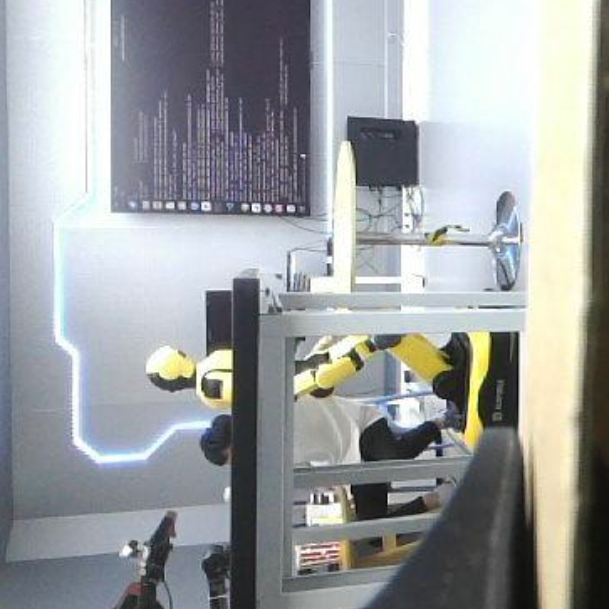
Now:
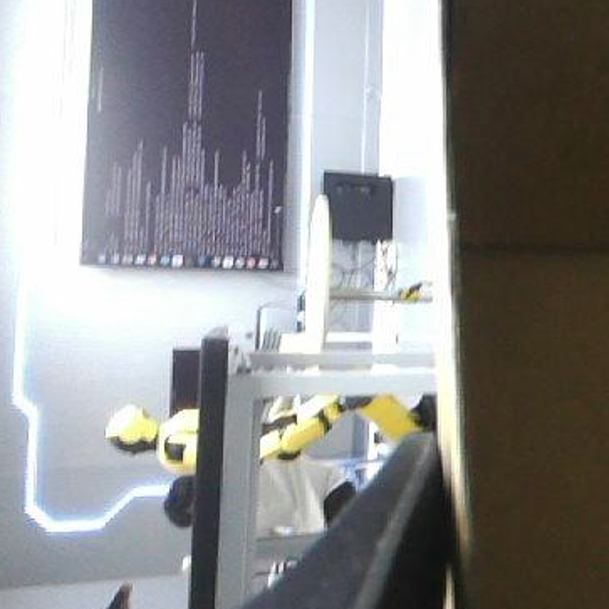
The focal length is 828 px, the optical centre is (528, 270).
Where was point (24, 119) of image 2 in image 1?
[50, 68]
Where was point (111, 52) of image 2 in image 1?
out of view
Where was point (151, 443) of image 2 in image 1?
[190, 380]
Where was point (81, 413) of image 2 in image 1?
[121, 352]
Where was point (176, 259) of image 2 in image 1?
[205, 205]
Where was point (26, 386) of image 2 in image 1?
[67, 327]
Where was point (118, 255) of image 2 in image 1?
[148, 202]
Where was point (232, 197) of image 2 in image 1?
[257, 143]
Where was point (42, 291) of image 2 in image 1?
[77, 238]
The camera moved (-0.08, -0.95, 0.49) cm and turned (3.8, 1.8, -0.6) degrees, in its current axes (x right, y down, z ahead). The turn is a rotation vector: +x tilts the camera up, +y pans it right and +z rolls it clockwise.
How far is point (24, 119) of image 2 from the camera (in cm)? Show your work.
Same point in image 1: (50, 68)
Lens distortion: too large to triangulate
Depth ≈ 312.8 cm
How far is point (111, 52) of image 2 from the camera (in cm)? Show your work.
Same point in image 1: out of view, so can't triangulate
Depth ≈ 323.8 cm
